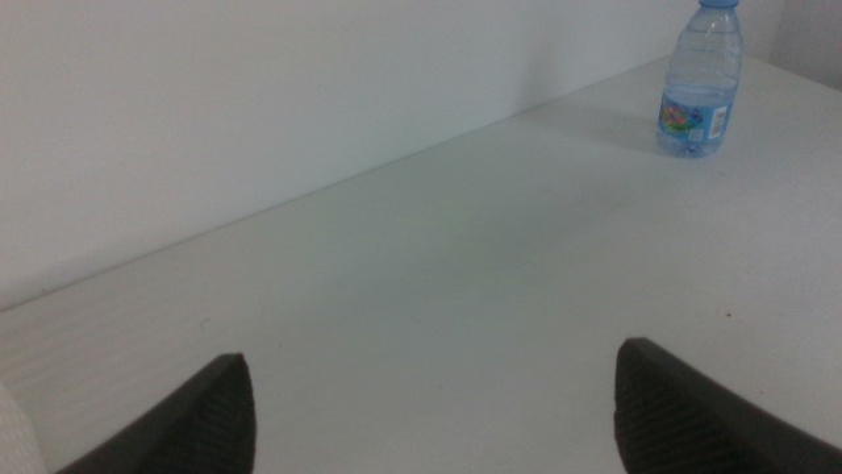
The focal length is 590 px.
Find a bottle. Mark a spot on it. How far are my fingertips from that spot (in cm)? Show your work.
Where the fingertips would meet: at (441, 391), depth: about 11.9 cm
Bottle: at (696, 86), depth: about 54.9 cm
Ahead = object depth - fingertip depth = 54.9 - 11.9 = 43.0 cm
Right of the fingertips: about 24.9 cm
Down from the fingertips: about -16.9 cm
Total distance = sqrt(ahead^2 + right^2 + down^2) = sqrt(43.0^2 + 24.9^2 + (-16.9)^2) = 52.5 cm
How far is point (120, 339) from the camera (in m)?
0.49
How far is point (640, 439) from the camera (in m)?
0.11
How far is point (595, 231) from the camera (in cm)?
53.2
